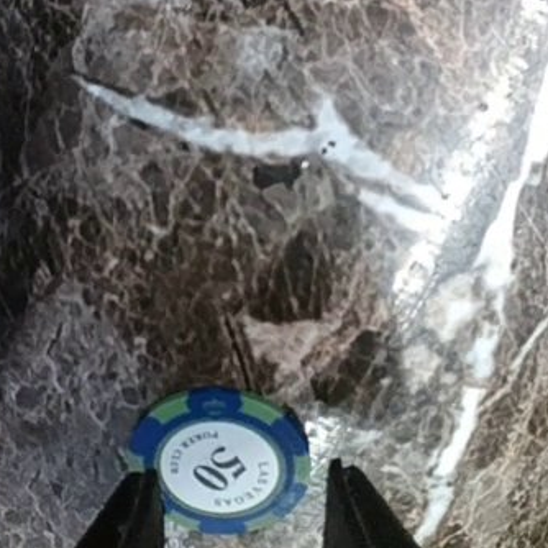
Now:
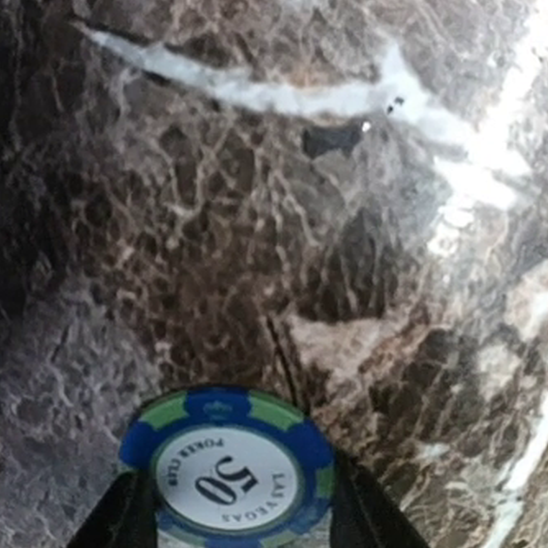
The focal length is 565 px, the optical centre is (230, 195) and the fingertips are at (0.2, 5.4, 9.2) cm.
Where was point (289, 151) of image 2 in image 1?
[243, 184]
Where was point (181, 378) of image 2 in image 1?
[154, 368]
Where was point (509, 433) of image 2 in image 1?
[435, 423]
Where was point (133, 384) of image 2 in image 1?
[115, 373]
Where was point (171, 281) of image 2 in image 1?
[147, 286]
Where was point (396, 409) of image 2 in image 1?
[334, 398]
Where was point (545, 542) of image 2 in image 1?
[478, 527]
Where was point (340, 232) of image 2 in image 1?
[283, 248]
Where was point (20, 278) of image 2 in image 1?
[23, 282]
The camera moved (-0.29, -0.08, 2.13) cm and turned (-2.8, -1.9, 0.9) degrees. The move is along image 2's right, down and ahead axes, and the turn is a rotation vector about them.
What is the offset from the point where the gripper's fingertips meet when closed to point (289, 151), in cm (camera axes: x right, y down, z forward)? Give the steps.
In image 1: (243, 184)
Lens distortion: small
Without the rotation = (243, 184) rotated by (2.8, 1.9, -0.9) degrees = (261, 156)
Disparity in x = 261 - 289 = -28 px
Pixels from centre = 261 - 230 = 31 px
Depth = (focal length * move right - pixels from centre * move ahead) / disparity = (565 * (-0.29) - 31 * 2.13) / (-28) = (-163.85 - 66.03) / (-28) = -229.88 / (-28) = 8.2 cm
Right of the camera = (x - centre x) * depth / focal length = (289 - 230) * 8.2 / 565 = 0.9 cm
Down from the camera = (y - centre y) * depth / focal length = (151 - 195) * 8.2 / 565 = -0.6 cm
Offset = (right, down, depth) - fingertips = (0.9, -0.6, 8.2) - (0.2, 5.4, 9.2) = (0.7, -6.0, -1.0) cm
Would closing now pinch that exact spot? no
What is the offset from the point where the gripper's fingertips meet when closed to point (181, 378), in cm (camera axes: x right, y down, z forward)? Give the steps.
In image 1: (154, 368)
Lens distortion: small
Without the rotation = (154, 368) rotated by (2.8, 1.9, -0.9) degrees = (176, 339)
Disparity in y = 339 - 378 = -39 px
Pixels from centre = 339 - 195 = 144 px
Depth = (focal length * move down - pixels from centre * move ahead) / disparity = (565 * (-0.08) - 144 * 2.13) / (-39) = (-45.2 - 306.72) / (-39) = -351.92 / (-39) = 9.0 cm
Right of the camera = (x - centre x) * depth / focal length = (181 - 230) * 9.0 / 565 = -0.8 cm
Down from the camera = (y - centre y) * depth / focal length = (378 - 195) * 9.0 / 565 = 2.9 cm
Offset = (right, down, depth) - fingertips = (-0.8, 2.9, 9.0) - (0.2, 5.4, 9.2) = (-1.0, -2.5, -0.2) cm
Would closing now pinch that exact spot? no
